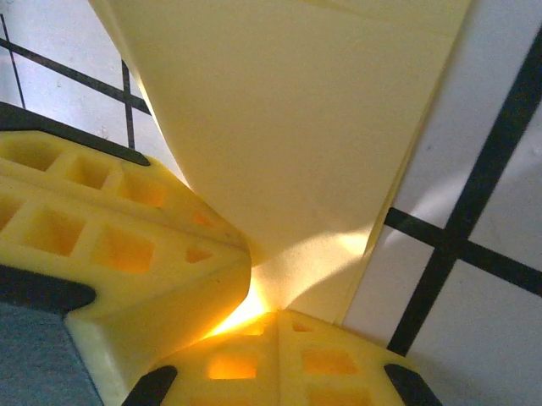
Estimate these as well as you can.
**If you stretched a string from the point at [379, 115] straight to the paper at [296, 128], how long would it be, in inches?**
0.7

**Along the viewing direction, how far away is the paper at [296, 128], in inches?**
2.7

**What's the distance from my viewpoint to the point at [379, 115], in inches?**
2.3

**Pick the farther one: the point at [350, 106] or the point at [294, 249].**
point at [294, 249]

**Please tell me the depth of the point at [235, 12] as seen from the camera. (Unit: inches)**
2.7

**From the camera, how far is the point at [141, 348], in inches?**
2.3

**What's the distance from my viewpoint to the point at [293, 128], in inches?**
2.7

**depth of the point at [142, 371]
(Unit: inches)**
2.5

